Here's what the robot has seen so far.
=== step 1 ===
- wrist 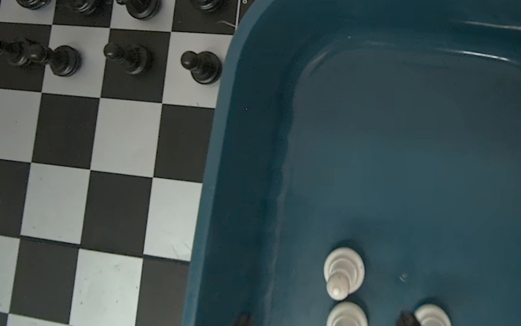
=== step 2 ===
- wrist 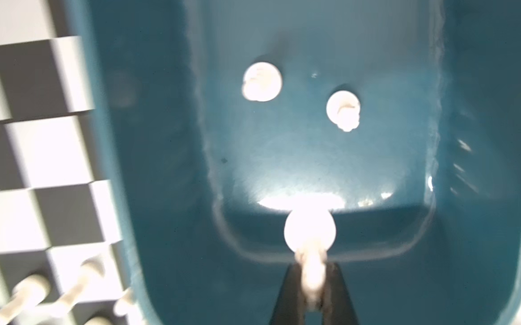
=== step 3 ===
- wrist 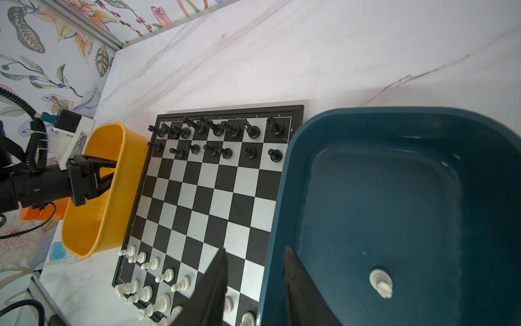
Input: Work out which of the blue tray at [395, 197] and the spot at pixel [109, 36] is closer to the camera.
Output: The blue tray at [395, 197]
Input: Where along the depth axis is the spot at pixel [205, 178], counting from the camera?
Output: 12 in
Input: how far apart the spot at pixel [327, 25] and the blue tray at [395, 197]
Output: 10 in
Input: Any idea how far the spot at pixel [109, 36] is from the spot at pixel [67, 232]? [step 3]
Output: 24 in
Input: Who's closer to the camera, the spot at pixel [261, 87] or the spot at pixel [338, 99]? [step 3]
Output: The spot at pixel [338, 99]
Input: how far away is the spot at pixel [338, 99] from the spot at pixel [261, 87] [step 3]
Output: 5 in
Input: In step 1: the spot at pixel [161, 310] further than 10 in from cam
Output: No
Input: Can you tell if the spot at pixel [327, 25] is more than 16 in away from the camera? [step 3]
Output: No
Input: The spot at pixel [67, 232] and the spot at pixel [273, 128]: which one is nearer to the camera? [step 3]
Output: The spot at pixel [273, 128]
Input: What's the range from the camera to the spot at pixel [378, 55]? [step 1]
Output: 8 in
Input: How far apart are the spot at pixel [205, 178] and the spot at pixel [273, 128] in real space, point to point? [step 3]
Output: 5 in
